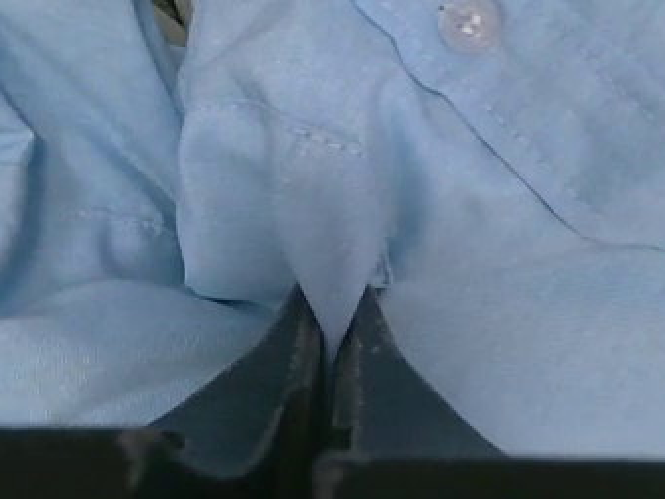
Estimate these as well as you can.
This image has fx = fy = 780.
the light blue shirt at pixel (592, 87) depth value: 0.146 m
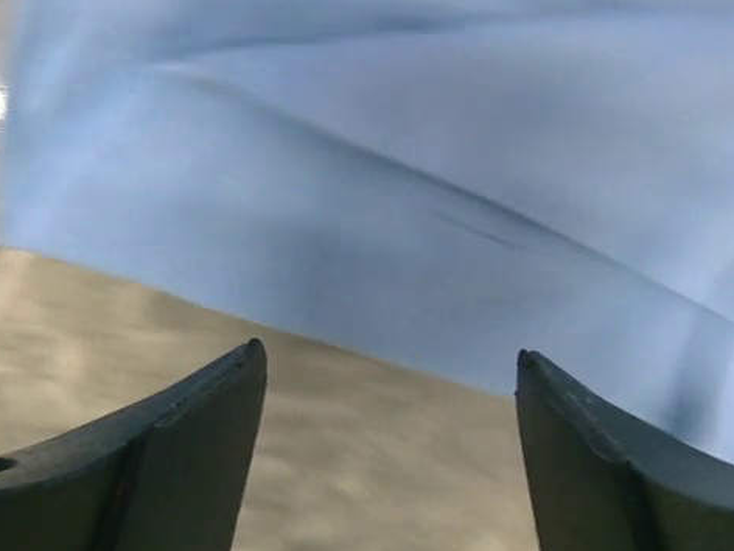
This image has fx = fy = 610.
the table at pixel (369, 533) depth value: 0.231 m
